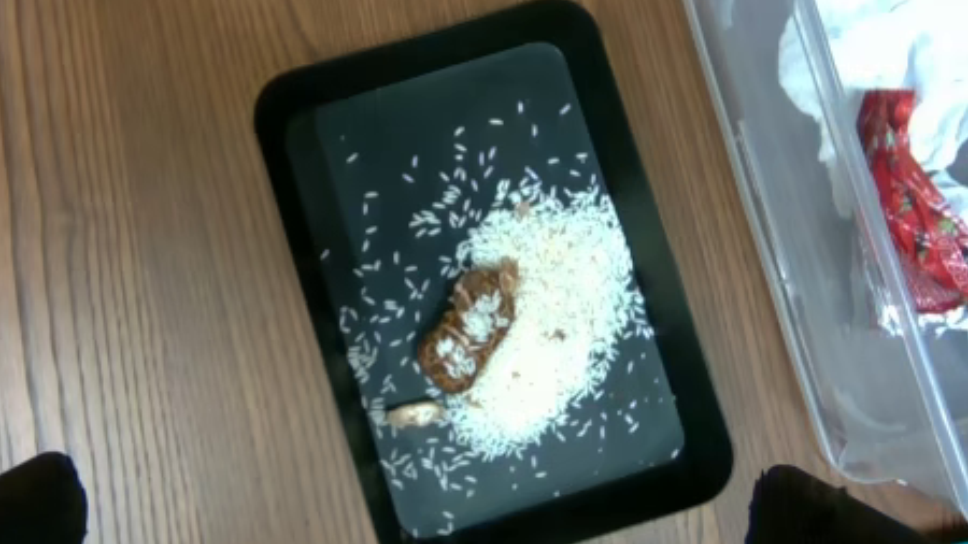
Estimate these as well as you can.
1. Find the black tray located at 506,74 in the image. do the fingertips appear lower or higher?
lower
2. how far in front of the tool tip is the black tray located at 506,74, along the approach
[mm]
approx. 331 millimetres
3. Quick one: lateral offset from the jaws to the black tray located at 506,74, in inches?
right: 1.9 inches
